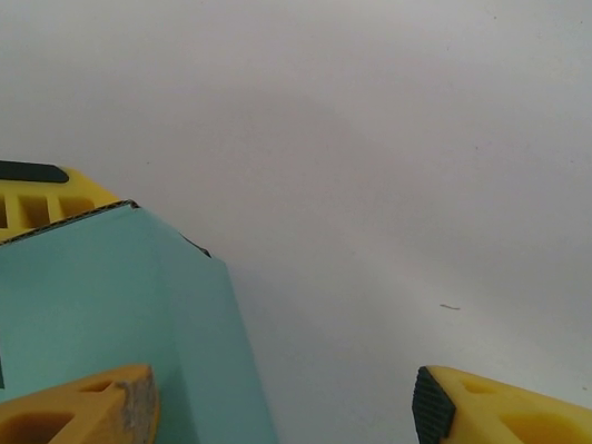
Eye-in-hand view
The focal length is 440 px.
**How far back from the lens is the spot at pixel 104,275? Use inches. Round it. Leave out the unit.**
4

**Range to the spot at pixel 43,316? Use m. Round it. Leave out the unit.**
0.10

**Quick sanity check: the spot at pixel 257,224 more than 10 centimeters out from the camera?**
yes

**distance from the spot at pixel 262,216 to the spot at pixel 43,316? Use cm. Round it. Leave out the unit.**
12

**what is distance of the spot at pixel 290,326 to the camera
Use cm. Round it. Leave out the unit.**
19

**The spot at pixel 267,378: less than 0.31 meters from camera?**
yes

